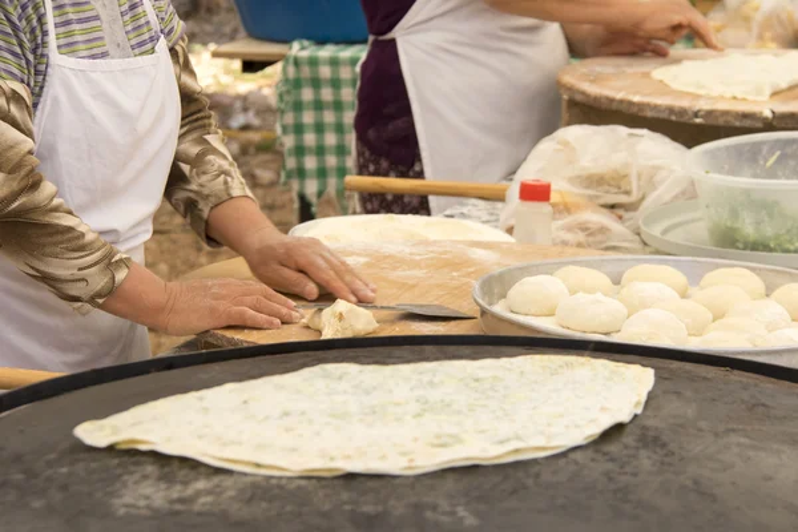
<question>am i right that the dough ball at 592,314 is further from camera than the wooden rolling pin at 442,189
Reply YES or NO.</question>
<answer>NO</answer>
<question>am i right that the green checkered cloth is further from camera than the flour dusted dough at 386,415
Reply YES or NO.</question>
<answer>YES</answer>
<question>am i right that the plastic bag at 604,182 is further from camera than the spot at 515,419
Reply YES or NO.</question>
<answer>YES</answer>
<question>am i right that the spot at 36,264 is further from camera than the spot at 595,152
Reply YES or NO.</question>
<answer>NO</answer>
